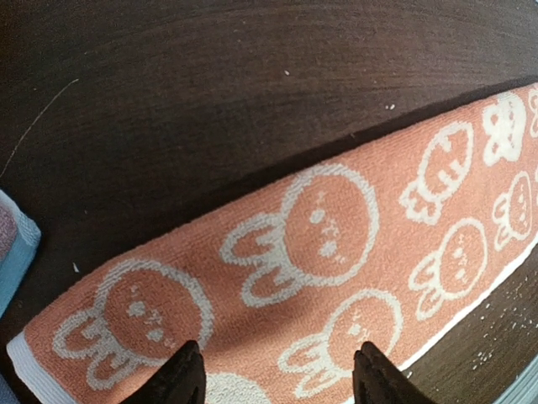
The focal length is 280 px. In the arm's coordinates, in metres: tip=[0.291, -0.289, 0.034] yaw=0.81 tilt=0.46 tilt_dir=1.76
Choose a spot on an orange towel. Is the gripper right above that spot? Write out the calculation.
Orange towel: at (378, 246)
Spot straight below the gripper: (267, 335)
Gap right in the picture ≈ 0.052 m
Gap up in the picture ≈ 0.036 m
Picture right, in the arm's axes = (cos(yaw), sin(yaw)) = (cos(0.81), sin(0.81)) = (0.689, 0.724)
Picture up, in the arm's axes = (-sin(yaw), cos(yaw)) = (-0.724, 0.689)
Move = gap right · picture right + gap up · picture up = 0.052 · (0.689, 0.724) + 0.036 · (-0.724, 0.689) = (0.010, 0.062) m
Goal = tip + move = (0.291, -0.289) + (0.010, 0.062) = (0.301, -0.227) m
Distance to move = √(0.010² + 0.062²) = 0.063 m
Lined up (within 0.02 m)? 0.063 ≥ 0.02, so no
